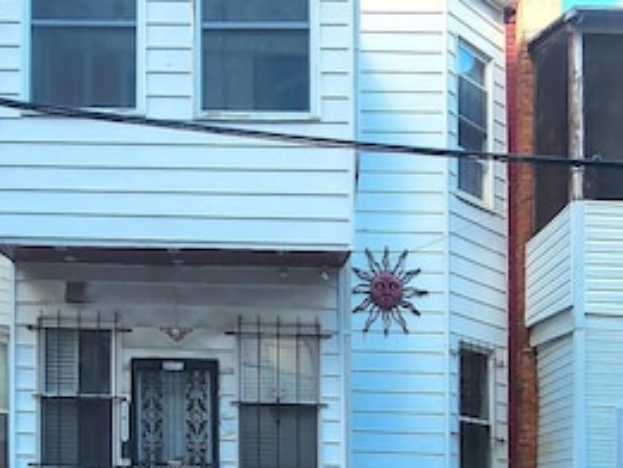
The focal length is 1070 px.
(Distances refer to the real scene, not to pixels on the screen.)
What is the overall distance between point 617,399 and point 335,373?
2.69m

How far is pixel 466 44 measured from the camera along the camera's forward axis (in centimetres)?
1133

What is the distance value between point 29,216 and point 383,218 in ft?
11.8

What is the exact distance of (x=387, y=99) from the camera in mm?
10814

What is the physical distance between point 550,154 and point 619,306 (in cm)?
191

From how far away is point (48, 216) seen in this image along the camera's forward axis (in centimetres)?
853

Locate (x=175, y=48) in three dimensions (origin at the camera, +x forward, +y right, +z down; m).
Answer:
(8.97, -1.14, -1.54)

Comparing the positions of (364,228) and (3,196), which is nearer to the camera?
(3,196)

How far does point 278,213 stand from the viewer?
868 centimetres

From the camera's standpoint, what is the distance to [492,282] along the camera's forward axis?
11353mm

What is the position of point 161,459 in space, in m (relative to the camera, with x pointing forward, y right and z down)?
(9.31, -1.32, 1.99)

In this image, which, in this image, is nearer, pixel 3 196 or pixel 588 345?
pixel 3 196

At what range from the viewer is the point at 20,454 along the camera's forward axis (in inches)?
358

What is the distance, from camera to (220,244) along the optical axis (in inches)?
339

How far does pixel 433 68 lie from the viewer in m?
10.9

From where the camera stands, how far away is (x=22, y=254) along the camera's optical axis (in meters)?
8.77

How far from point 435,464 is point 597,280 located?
2271mm

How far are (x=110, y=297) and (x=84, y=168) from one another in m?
1.30

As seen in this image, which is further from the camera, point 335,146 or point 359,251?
point 359,251

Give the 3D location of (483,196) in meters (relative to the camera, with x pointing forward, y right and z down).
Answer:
(11.52, 1.78, -0.38)

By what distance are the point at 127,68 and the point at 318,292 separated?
8.25 feet
